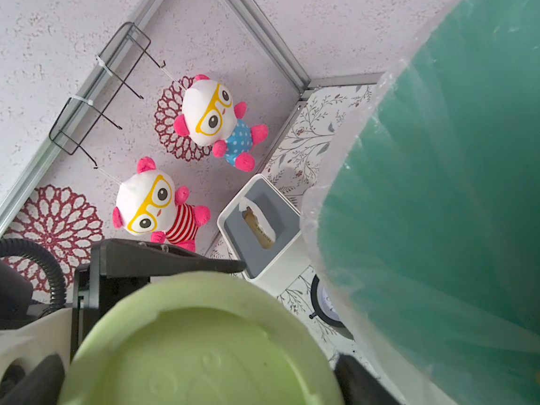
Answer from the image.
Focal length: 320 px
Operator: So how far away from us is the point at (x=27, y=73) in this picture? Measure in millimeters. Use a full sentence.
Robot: Seen from the camera, the point at (x=27, y=73) lies at a depth of 462 millimeters.
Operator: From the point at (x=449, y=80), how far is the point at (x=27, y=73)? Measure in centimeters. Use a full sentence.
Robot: Measured point to point, the point at (x=449, y=80) and the point at (x=27, y=73) are 59.2 centimeters apart.
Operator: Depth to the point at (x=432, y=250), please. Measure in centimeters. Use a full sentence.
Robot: The point at (x=432, y=250) is at a depth of 24.3 centimeters.
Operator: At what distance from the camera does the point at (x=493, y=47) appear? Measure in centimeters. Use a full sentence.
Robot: The point at (x=493, y=47) has a depth from the camera of 21.5 centimeters.
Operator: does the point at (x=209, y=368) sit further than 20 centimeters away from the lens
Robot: no
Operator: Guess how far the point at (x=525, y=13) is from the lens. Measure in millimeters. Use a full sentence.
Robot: The point at (x=525, y=13) appears at a camera distance of 207 millimeters.
